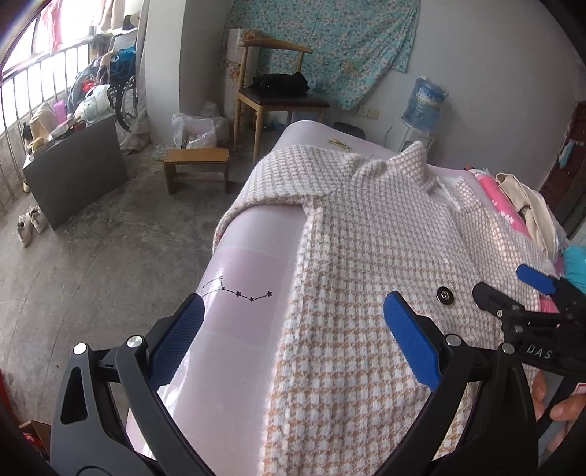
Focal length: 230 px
Estimate the camera's range to the point at 242,272. Measure in inches. Just the number. 8.1
is the point at 442,152 behind the point at 401,181 depth-wise yep
Which is farther out, the point at 269,167 or the point at 163,281? point at 163,281
Determine whether the point at 190,115 is located at a distance greater than 30 in from the camera. yep
